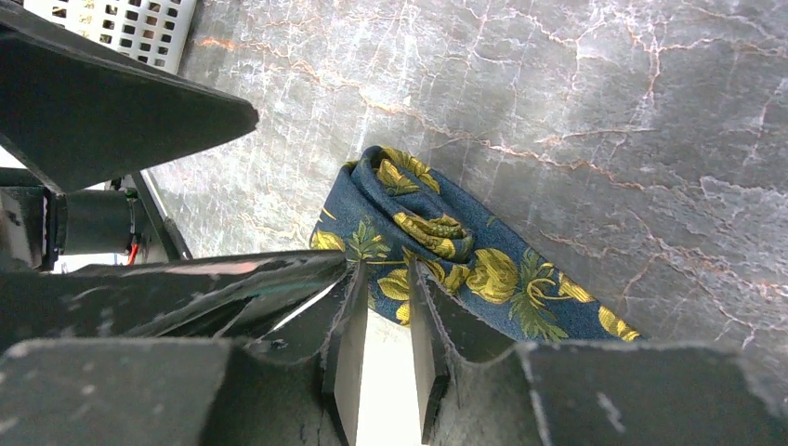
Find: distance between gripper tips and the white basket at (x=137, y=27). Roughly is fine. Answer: approximately 29 centimeters
